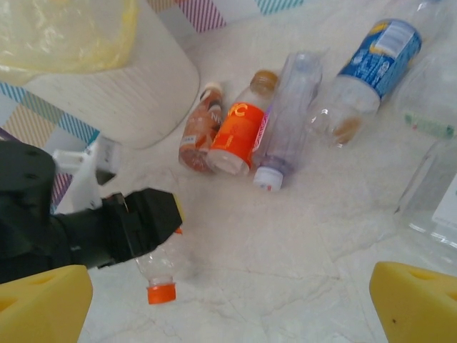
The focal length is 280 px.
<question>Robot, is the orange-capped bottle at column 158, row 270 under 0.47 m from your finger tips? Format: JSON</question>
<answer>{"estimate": true}</answer>
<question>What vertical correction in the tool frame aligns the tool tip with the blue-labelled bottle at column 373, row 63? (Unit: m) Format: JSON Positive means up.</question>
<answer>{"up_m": 0.047}</answer>
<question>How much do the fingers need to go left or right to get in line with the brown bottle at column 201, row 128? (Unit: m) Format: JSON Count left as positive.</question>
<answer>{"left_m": 0.037}</answer>
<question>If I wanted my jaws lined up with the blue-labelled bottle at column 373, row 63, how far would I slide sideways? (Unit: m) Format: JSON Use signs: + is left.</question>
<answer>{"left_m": -0.147}</answer>
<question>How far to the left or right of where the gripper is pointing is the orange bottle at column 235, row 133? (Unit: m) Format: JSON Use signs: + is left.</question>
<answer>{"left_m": -0.010}</answer>
